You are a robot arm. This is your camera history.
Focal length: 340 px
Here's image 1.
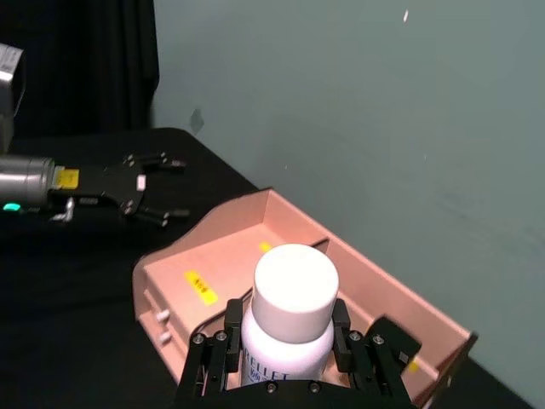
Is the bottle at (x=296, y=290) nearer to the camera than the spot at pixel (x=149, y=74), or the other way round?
The bottle at (x=296, y=290)
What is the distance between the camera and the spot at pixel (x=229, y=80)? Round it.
72 centimetres
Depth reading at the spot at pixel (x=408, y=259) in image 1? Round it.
49 centimetres
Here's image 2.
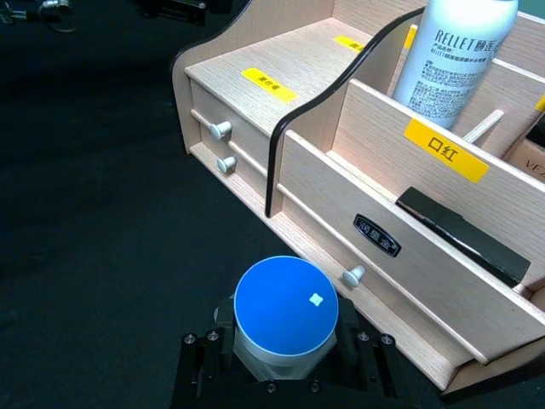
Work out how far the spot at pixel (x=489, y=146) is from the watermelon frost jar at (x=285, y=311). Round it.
18 centimetres
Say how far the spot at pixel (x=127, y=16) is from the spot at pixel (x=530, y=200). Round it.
55 centimetres
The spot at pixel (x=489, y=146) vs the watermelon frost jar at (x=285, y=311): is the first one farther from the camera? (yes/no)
Yes
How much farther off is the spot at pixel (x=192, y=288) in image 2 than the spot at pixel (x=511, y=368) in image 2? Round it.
9 centimetres
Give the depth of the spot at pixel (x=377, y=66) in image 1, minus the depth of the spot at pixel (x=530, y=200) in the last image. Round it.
29 centimetres
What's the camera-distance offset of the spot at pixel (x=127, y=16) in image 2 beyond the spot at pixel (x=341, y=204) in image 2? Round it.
30 centimetres
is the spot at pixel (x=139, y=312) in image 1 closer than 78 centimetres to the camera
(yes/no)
Yes
